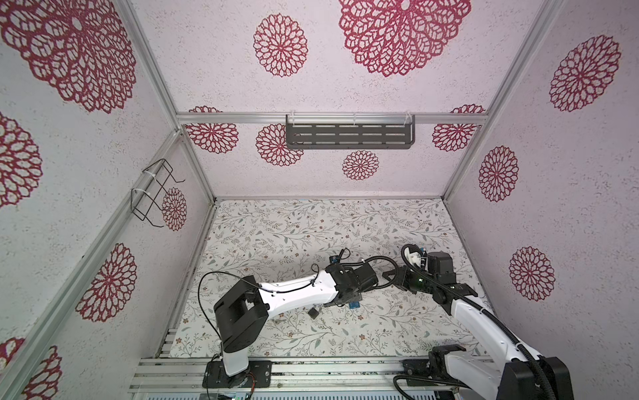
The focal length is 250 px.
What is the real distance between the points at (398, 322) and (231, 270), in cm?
65.5
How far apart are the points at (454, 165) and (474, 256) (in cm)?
41.9
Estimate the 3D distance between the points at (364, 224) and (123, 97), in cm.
95.4
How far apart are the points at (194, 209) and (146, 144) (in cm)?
37.1
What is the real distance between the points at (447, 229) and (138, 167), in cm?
121.7
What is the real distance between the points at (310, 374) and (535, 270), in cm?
77.4
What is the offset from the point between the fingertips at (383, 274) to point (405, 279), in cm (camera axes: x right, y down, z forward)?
3.9, -0.7, -10.1
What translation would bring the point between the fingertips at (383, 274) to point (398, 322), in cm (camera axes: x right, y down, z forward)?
5.5, 16.8, 1.7
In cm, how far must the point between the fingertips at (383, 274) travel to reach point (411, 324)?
20.2
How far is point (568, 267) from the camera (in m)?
0.675
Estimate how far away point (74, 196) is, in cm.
56.7
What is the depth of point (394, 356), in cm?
79.1
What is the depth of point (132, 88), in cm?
74.6
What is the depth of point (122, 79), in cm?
70.8
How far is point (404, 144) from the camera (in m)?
0.952
